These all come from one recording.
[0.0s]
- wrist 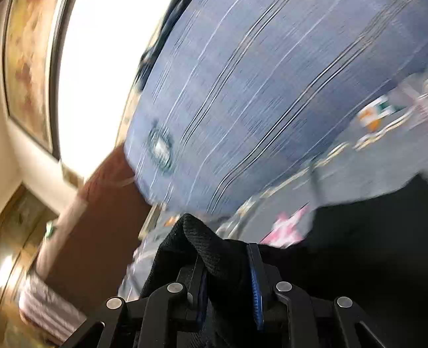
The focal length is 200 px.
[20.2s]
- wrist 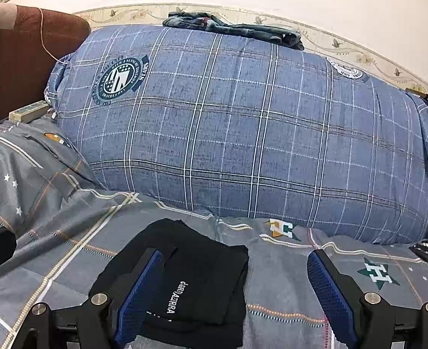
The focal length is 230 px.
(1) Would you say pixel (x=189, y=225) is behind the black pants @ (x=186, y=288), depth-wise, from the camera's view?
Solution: Yep
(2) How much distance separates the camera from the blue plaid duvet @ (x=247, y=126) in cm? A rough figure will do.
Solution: 52
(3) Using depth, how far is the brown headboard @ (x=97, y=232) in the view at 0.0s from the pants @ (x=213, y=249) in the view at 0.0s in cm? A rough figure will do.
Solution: 76
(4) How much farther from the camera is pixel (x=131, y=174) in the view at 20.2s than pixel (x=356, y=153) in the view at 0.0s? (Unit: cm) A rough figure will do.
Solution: 31
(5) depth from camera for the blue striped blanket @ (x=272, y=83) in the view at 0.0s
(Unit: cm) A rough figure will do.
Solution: 35
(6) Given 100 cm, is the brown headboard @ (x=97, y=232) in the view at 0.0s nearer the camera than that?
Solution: Yep
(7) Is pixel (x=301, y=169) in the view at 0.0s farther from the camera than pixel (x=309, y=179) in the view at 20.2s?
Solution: Nope
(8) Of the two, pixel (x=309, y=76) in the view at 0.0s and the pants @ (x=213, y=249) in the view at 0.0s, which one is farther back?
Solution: pixel (x=309, y=76) in the view at 0.0s
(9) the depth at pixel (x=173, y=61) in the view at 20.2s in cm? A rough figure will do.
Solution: 53
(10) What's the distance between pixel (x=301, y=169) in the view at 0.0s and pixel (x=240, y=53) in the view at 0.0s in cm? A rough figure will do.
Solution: 26
